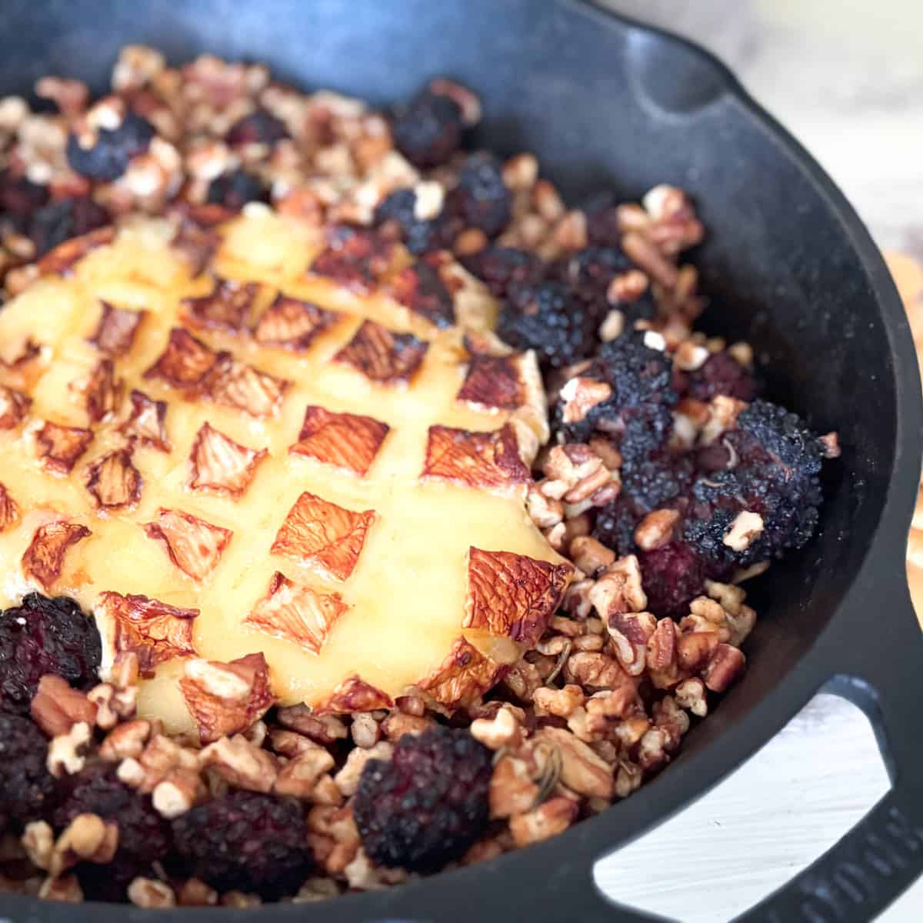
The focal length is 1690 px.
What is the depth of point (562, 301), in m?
0.344
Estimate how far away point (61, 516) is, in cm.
31.1
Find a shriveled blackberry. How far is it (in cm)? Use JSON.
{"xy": [424, 800], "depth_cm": 26.8}
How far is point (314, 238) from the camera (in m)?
0.362
